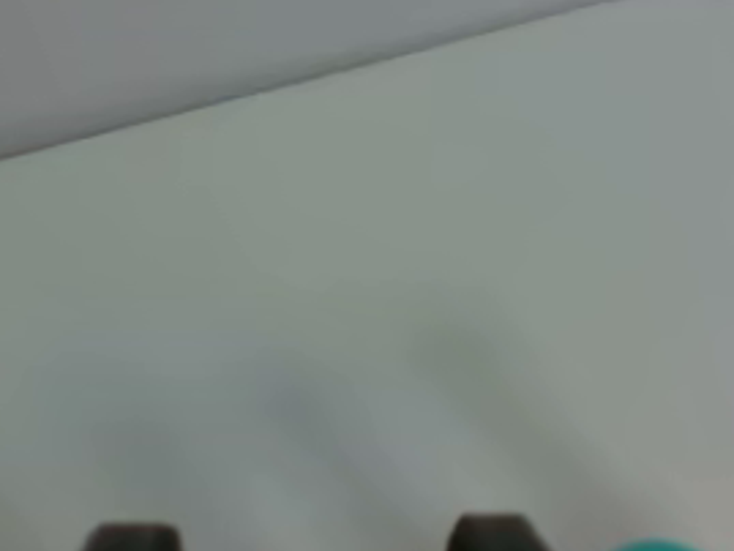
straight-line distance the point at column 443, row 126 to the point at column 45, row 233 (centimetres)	10.8
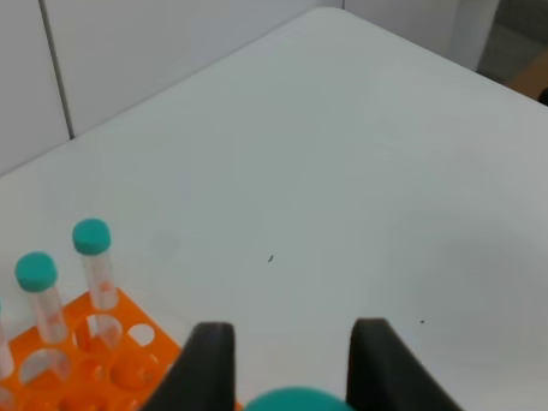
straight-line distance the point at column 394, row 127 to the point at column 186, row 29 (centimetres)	21.8
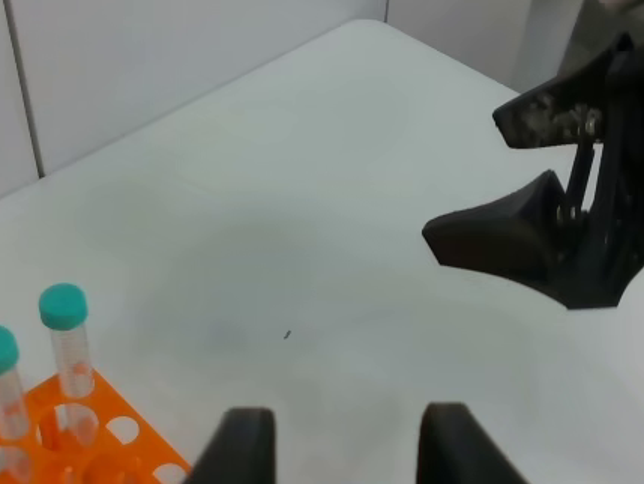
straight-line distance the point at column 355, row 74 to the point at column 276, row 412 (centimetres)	37.1
